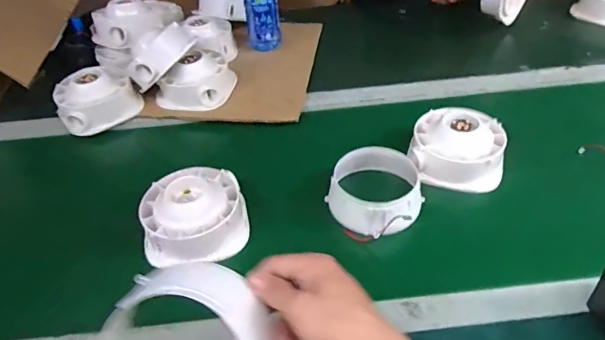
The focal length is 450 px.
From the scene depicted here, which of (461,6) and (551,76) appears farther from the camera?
(461,6)

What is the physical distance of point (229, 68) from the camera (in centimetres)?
84.6

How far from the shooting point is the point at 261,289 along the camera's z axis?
1.132 feet

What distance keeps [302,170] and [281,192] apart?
5.0cm

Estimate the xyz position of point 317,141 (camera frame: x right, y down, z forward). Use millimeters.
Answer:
(26, -48, 761)

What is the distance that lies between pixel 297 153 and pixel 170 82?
26.0 centimetres

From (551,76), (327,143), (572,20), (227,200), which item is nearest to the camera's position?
(227,200)

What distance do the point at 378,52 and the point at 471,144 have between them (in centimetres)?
53.1

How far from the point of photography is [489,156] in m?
0.615

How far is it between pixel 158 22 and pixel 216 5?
0.411 ft

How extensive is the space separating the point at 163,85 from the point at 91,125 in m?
0.150

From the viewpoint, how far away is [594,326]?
45.0 centimetres

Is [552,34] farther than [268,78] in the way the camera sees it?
Yes

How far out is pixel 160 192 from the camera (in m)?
0.599

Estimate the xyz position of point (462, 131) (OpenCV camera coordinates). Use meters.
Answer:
(0.228, -0.055, 0.640)

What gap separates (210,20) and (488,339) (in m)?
0.769

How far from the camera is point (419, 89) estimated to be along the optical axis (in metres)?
0.840

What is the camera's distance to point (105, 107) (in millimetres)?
806

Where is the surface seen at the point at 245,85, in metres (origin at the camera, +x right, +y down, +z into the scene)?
(-0.106, -0.158, 0.840)

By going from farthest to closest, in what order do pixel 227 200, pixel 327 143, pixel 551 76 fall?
pixel 551 76
pixel 327 143
pixel 227 200

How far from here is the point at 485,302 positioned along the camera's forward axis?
502 mm

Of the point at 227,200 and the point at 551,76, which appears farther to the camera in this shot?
the point at 551,76

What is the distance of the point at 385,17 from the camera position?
105.9cm
